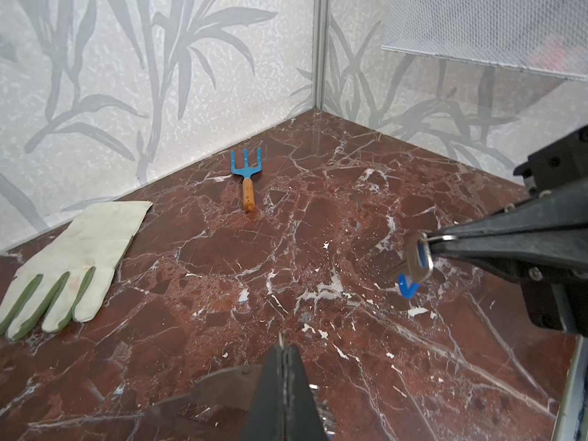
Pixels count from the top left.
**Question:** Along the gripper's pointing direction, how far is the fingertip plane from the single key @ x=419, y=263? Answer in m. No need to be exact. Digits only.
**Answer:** 0.05

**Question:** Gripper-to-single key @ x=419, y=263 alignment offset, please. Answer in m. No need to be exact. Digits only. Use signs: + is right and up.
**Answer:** (0.07, 0.01)

